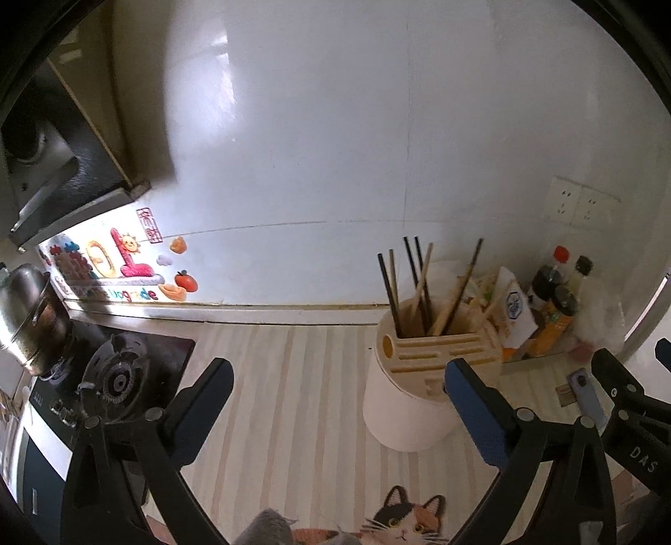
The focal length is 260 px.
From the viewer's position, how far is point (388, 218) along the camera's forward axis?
35.5 centimetres

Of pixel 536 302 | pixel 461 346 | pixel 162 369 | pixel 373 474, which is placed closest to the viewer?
pixel 461 346

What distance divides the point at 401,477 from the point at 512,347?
0.820 feet

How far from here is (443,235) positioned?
367 mm

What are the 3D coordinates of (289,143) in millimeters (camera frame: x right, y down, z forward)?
(-61, -179, 286)

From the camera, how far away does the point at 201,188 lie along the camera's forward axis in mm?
325

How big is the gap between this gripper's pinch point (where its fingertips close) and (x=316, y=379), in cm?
31.3

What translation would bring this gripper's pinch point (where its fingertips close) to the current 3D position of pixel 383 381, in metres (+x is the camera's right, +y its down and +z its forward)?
(0.043, 0.056, 0.096)

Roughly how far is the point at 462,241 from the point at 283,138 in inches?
12.01

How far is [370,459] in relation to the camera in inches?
12.08

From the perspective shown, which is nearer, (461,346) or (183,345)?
(461,346)

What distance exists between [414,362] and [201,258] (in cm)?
39.1

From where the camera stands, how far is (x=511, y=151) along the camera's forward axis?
0.855 ft

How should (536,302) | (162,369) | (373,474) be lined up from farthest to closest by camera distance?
1. (162,369)
2. (536,302)
3. (373,474)

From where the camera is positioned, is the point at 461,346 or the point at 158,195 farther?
the point at 158,195

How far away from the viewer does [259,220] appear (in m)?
0.366

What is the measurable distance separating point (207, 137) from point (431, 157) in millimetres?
300

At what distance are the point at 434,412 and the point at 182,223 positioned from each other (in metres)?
0.446

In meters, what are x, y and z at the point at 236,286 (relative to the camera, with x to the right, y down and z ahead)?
(-0.193, 0.004, 0.461)

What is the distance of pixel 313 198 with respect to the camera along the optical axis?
1.115ft

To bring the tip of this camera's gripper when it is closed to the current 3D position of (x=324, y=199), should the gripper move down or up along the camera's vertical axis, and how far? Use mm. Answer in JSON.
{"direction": "up", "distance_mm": 153}

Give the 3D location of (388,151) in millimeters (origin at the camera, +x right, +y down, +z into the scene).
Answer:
(64, -168, 289)

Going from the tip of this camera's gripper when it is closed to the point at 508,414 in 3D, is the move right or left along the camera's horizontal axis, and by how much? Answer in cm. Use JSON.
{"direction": "right", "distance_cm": 6.0}

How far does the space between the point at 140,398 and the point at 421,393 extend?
18.42 inches

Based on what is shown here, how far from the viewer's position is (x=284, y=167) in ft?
1.010

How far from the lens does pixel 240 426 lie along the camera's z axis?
347 mm

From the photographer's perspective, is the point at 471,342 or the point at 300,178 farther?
the point at 300,178
